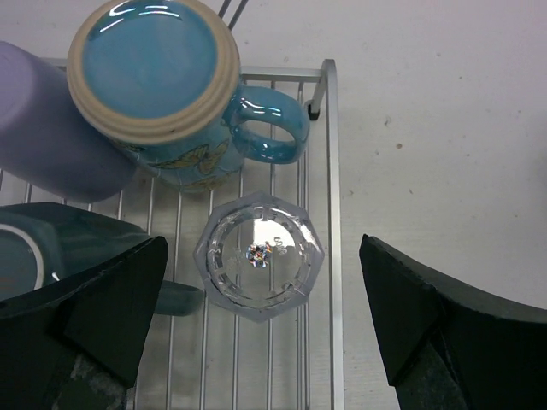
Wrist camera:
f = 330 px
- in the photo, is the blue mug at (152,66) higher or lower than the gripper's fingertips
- higher
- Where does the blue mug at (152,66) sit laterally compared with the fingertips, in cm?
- 5.1 centimeters to the left
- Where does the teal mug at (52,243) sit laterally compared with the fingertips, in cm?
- 9.1 centimeters to the left
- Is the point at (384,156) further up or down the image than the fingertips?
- up
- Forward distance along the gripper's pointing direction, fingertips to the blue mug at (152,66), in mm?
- 73 millimeters
